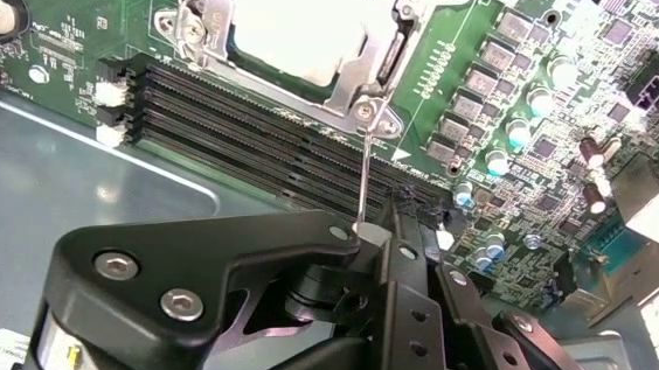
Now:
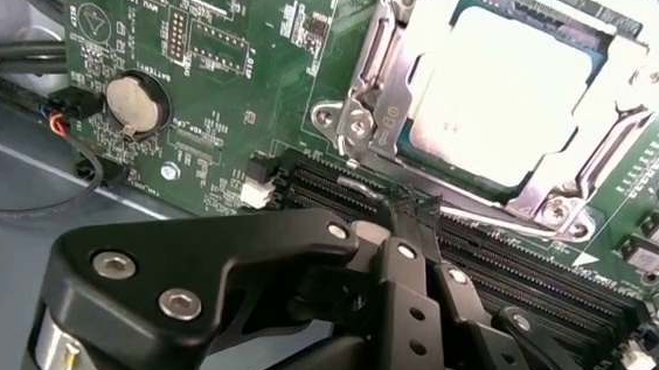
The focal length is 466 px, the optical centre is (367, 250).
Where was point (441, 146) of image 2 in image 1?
[261, 50]
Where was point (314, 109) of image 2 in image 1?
[157, 15]
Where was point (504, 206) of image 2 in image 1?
[322, 105]
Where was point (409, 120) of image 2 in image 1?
[232, 25]
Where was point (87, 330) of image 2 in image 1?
on the gripper
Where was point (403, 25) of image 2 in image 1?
out of view
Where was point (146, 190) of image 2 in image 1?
[20, 94]
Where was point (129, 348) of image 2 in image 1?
on the gripper
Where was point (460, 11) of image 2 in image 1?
out of view
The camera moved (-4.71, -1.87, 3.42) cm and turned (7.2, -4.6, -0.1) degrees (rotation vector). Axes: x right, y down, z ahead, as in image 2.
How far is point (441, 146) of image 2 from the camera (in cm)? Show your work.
Same point in image 1: (261, 50)
Lens distortion: small
Corrected for the turn = (261, 50) rotated by (-7.2, 4.6, 0.1) degrees = (304, 118)
Disparity in x = 304 - 441 = -137 px
Pixels from centre = 304 - 367 = -63 px
Depth = (focal length * move right - pixels from centre * move ahead) / disparity = (466 * (-4.71) - (-63) * 3.42) / (-137) = (-2194.86 - (-215.46)) / (-137) = -1979.4 / (-137) = 14.4 cm
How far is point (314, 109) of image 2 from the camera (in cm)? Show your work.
Same point in image 1: (157, 15)
Lens distortion: small
Corrected for the turn = (157, 15) rotated by (-7.2, 4.6, 0.1) degrees = (210, 90)
Disparity in x = 210 - 314 = -104 px
Pixels from centre = 210 - 367 = -157 px
Depth = (focal length * move right - pixels from centre * move ahead) / disparity = (466 * (-4.71) - (-157) * 3.42) / (-104) = (-2194.86 - (-536.94)) / (-104) = -1657.92 / (-104) = 15.9 cm
